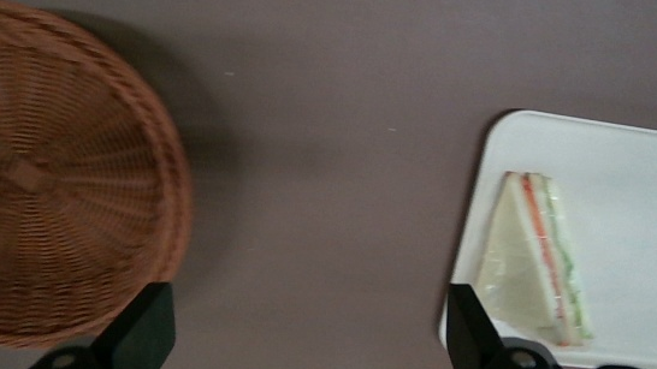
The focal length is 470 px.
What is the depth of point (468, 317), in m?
0.123
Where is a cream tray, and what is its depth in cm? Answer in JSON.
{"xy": [652, 195], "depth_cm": 45.5}
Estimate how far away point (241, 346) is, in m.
0.476
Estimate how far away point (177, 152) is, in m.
0.358
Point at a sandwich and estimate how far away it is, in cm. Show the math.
Pixel: (538, 256)
Endpoints: (503, 183), (541, 336)
Span in the image = √((541 - 503)² + (336 - 183)²) = 158 px
Actual span ≈ 13.5 cm
Distance from the camera = focal length × actual span / span in the image = 470 × 13.5 / 158 = 40.2 cm
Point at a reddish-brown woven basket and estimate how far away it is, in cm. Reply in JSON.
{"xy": [58, 195], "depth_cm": 40.5}
